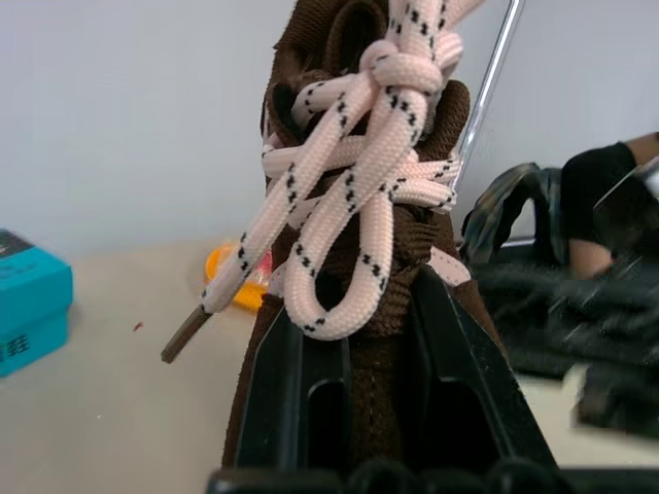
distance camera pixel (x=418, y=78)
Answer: I'd say 66 mm.
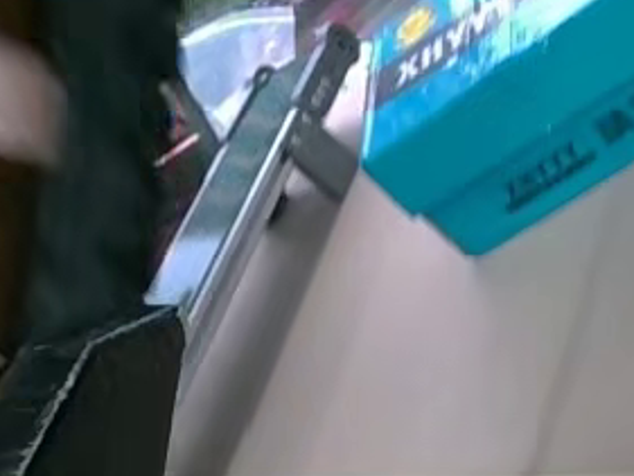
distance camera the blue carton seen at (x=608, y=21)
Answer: I'd say 397 mm.
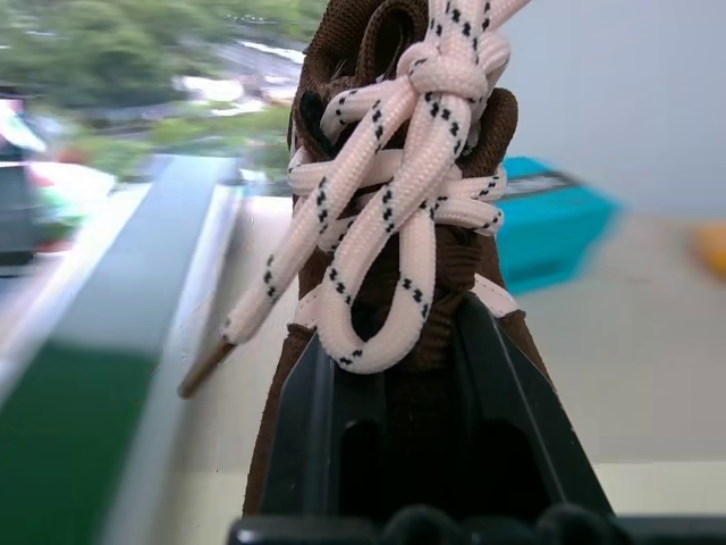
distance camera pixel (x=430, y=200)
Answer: I'd say 71 mm.
